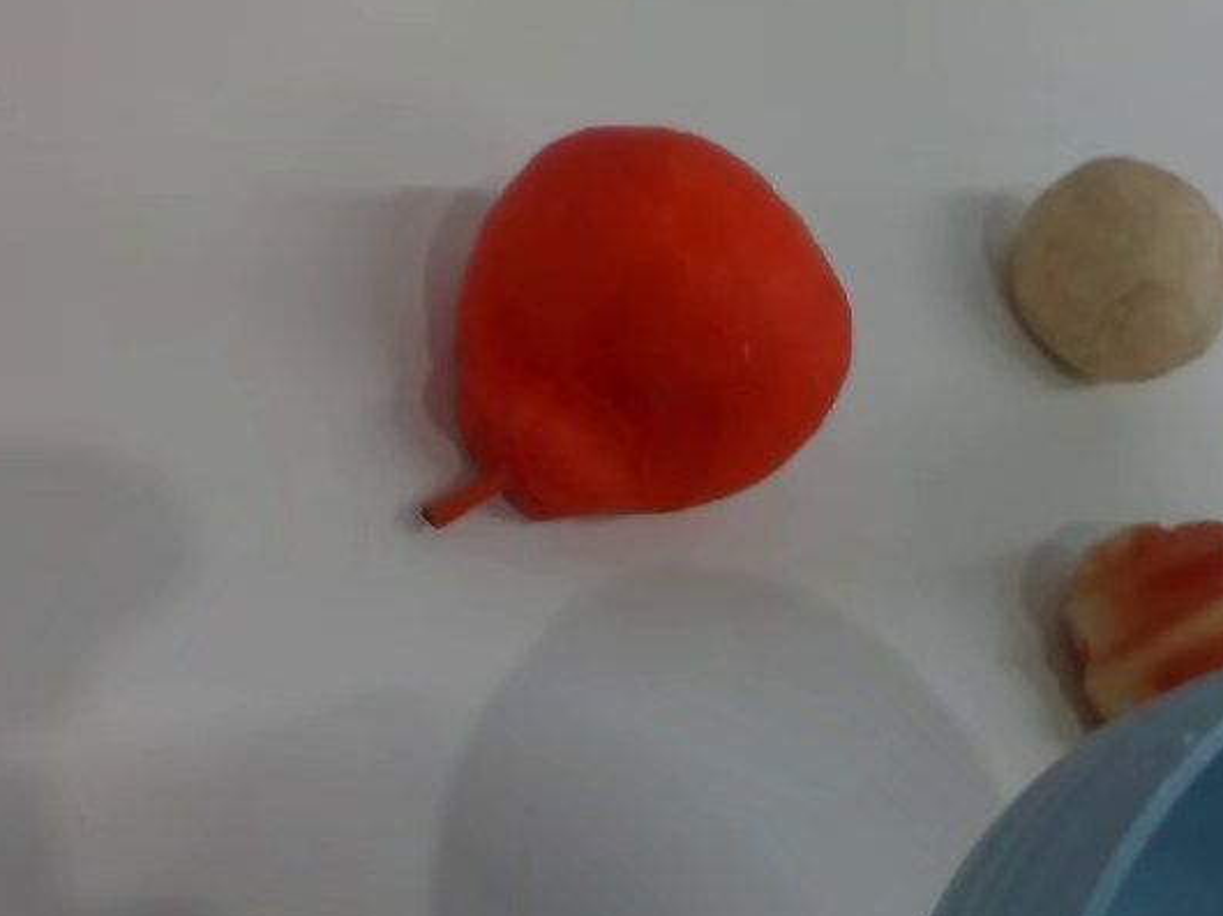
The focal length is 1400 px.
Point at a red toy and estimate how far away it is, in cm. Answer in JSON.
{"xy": [651, 347], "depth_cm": 27.5}
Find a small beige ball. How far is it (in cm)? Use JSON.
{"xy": [1120, 268], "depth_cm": 37.2}
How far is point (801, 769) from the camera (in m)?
0.305
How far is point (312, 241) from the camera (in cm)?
30.7
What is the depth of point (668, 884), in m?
0.279
